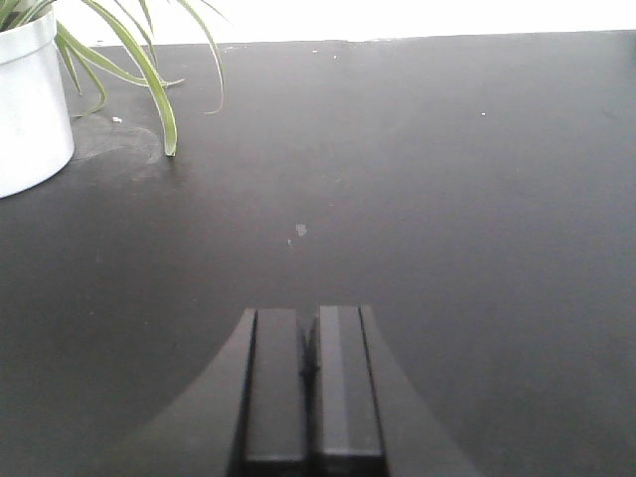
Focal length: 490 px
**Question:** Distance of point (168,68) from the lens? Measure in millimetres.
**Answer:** It's 663 millimetres away.

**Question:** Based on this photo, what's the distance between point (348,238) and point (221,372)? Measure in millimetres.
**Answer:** Roughly 272 millimetres in a straight line.

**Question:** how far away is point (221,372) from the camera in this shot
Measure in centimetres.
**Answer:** It's about 9.3 centimetres away.

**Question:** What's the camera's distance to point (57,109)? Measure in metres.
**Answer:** Roughly 0.432 metres.

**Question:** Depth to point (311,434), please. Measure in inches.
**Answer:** Depth: 3.3 inches.

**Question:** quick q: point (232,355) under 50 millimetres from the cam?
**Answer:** no

